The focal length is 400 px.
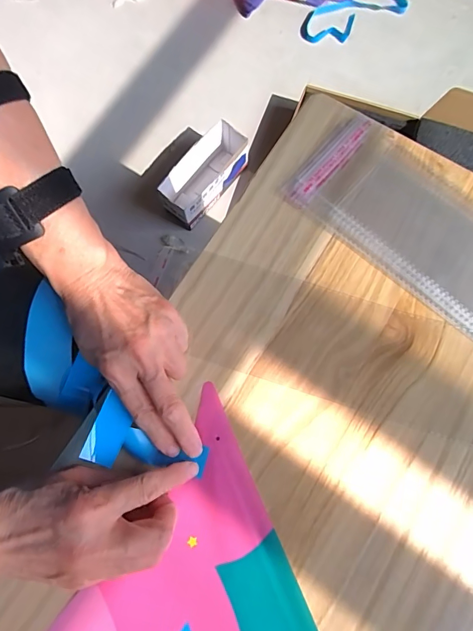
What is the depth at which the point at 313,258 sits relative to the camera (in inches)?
13.29

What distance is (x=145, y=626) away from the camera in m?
0.282

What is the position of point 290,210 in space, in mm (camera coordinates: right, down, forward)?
(48, -92, 350)

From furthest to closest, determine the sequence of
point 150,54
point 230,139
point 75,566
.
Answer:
point 150,54 → point 230,139 → point 75,566

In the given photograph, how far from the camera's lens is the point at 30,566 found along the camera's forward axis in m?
0.240

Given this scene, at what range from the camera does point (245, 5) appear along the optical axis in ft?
3.294

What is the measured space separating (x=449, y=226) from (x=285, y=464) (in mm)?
243

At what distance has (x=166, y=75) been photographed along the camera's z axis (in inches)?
39.25

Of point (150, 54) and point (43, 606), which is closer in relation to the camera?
point (43, 606)

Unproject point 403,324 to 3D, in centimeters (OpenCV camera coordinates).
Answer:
(13.7, 0.8, 32.5)

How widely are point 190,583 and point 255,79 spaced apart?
1.039m

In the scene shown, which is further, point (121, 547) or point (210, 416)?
point (210, 416)

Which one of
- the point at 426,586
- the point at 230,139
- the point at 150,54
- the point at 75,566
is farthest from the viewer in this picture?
the point at 150,54

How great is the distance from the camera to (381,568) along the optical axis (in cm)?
28.6

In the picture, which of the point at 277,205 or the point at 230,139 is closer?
the point at 277,205

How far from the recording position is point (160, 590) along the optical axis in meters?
0.287

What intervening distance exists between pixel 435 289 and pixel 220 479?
230mm

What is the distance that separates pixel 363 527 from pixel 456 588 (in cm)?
7.4

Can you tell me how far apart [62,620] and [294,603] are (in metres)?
0.170

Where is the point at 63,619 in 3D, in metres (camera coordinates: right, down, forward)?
(-0.127, 0.222, 0.290)

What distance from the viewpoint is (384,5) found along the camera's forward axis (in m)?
1.003

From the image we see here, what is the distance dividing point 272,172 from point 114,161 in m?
0.715

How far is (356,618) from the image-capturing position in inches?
11.03
